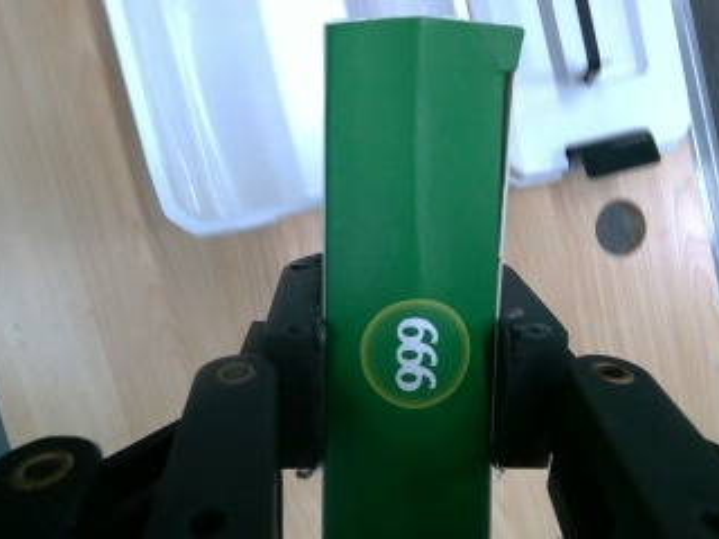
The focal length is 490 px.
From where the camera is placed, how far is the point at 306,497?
38.6 cm

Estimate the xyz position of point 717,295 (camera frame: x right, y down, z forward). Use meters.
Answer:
(0.327, 0.024, 0.446)

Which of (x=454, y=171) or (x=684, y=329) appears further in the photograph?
(x=684, y=329)

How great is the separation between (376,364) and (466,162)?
0.118 ft

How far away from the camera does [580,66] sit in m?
0.381

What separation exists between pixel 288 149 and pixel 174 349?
0.173 metres

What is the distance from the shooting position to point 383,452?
0.273 feet

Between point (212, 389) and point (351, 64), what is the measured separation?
0.174 ft

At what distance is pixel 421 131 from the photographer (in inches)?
3.00

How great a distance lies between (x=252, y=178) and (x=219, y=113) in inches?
2.12

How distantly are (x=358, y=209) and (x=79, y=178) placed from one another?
0.340m

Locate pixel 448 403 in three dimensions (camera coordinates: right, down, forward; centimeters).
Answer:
(1.5, 2.2, 8.2)

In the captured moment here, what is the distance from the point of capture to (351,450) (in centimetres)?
8.4

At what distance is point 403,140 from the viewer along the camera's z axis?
77mm

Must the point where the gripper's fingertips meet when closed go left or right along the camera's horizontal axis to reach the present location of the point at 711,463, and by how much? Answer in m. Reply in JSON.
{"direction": "right", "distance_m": 0.032}

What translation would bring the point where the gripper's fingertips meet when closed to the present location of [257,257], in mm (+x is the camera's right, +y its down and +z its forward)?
(-85, -16, 259)

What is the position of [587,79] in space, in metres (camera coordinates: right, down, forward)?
(0.172, -0.144, 0.369)

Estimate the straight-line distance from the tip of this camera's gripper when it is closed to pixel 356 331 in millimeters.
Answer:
32

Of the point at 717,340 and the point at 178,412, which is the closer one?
the point at 178,412

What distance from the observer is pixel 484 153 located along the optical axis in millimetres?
78

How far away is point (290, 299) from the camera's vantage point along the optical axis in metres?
0.089

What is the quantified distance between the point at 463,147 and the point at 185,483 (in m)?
0.061

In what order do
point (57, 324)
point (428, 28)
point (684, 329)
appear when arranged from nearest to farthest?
point (428, 28) < point (57, 324) < point (684, 329)

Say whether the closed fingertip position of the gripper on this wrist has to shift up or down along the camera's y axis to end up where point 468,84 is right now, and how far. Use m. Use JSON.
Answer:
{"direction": "up", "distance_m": 0.035}

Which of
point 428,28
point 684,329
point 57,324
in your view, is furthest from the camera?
point 684,329

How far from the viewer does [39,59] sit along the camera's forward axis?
0.341 m

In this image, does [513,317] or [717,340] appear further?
[717,340]
